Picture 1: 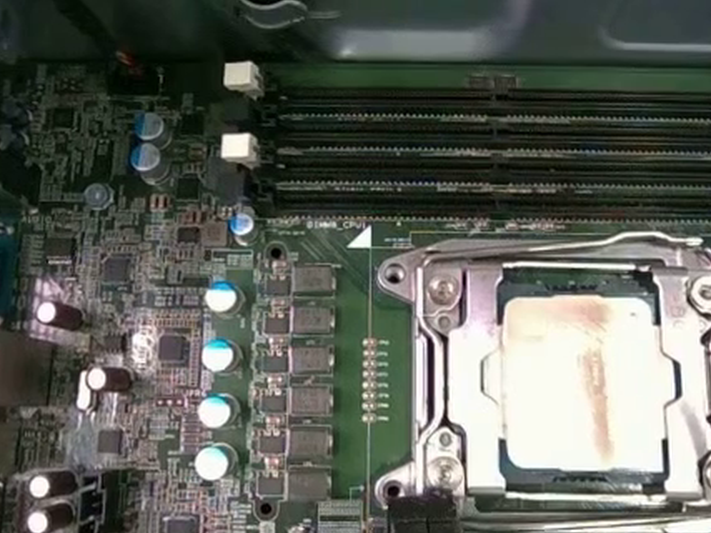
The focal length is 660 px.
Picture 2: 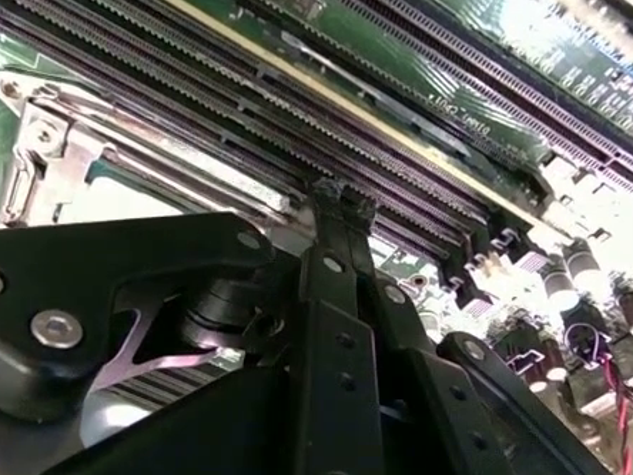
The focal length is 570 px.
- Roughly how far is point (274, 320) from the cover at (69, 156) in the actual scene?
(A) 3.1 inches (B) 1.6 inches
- A
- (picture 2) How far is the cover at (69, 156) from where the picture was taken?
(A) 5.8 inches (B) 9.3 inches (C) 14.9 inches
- A
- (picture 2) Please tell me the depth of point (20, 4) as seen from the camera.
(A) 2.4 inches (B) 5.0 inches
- B
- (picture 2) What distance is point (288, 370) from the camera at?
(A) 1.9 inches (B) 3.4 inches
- B
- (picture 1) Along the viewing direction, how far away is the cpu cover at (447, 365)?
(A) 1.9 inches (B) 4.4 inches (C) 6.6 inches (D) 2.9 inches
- C
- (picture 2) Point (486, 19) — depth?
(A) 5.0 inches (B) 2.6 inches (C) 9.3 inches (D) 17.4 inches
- A
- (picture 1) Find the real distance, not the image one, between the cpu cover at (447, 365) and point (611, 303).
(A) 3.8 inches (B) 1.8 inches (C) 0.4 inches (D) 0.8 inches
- B
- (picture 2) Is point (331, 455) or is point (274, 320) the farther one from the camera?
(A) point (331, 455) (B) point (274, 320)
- B
